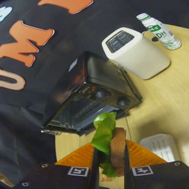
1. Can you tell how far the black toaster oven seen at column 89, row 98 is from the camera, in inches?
11.0 inches
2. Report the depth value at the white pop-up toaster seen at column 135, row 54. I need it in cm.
27.6 centimeters
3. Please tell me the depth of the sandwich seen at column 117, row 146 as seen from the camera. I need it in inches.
4.5 inches
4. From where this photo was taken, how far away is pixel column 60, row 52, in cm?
61.5 centimeters
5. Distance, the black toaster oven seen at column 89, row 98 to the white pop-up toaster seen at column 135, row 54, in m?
0.170 meters
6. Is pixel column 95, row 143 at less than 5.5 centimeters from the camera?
No
